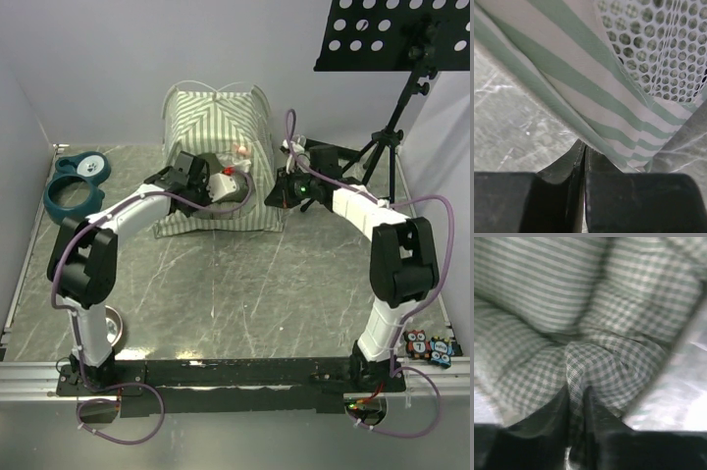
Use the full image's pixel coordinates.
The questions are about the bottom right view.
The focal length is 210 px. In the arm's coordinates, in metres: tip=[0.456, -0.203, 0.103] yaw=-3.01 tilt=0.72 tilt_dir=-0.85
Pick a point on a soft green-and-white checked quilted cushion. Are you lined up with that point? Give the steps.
Soft green-and-white checked quilted cushion: pixel (640, 306)
Where the gripper would land if it went straight down: (617, 361)
Error right in the picture: about 0.029 m
Error up in the picture: about 0.058 m
Picture right, in the arm's axes = (cos(yaw), sin(yaw)) = (cos(-3.01), sin(-3.01)) = (-0.991, -0.131)
Picture up, in the arm's axes = (-sin(yaw), cos(yaw)) = (0.131, -0.991)
Move = error right * picture right + error up * picture up = 0.029 * (-0.991, -0.131) + 0.058 * (0.131, -0.991) = (-0.021, -0.061) m
Target = tip + move = (0.456, -0.203) + (-0.021, -0.061) = (0.435, -0.264) m
Distance to move = sqrt((-0.021)^2 + (-0.061)^2) = 0.065 m
Lined up (within 0.02 m)? 0.065 >= 0.02, so no
